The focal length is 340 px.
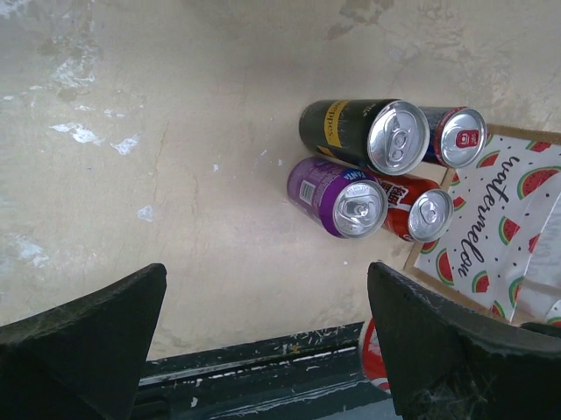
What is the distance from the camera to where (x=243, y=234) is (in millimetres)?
390

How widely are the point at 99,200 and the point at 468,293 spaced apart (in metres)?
0.417

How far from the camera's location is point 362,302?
0.480 meters

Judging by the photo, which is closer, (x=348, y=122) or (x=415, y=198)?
(x=348, y=122)

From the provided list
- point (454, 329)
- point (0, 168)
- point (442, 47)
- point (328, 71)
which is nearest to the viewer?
point (454, 329)

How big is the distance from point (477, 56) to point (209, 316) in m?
0.467

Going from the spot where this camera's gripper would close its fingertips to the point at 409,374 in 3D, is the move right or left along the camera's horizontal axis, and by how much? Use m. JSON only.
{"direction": "right", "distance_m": 0.045}

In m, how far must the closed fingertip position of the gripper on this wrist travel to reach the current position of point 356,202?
0.166

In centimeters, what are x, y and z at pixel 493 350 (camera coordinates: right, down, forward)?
(3.6, 2.4, 5.8)

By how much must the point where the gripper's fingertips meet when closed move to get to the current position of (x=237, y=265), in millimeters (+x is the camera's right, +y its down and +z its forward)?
(-47, 37, 251)

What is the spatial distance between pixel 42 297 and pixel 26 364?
0.330 metres

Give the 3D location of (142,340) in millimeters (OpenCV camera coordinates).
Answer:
(-52, 47, 124)

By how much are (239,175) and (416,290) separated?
287 mm

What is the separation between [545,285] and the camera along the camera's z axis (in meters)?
0.436

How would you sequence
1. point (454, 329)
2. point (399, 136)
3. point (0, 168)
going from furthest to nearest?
point (0, 168), point (399, 136), point (454, 329)

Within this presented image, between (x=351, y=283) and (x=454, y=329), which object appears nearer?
(x=454, y=329)

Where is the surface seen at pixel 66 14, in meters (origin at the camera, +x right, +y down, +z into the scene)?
(-0.182, -0.166, 0.281)

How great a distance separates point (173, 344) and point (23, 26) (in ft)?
1.119

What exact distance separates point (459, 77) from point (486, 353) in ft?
1.503

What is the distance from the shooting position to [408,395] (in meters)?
0.100

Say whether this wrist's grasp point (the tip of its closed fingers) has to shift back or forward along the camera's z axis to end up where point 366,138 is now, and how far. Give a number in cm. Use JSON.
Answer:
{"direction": "forward", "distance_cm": 9.9}

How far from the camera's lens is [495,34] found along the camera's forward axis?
0.430 meters

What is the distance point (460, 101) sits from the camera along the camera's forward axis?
1.446 ft

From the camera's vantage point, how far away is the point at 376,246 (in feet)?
1.508

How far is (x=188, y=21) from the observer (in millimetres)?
312

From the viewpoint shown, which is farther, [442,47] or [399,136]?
[442,47]

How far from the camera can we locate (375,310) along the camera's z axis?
0.135 m
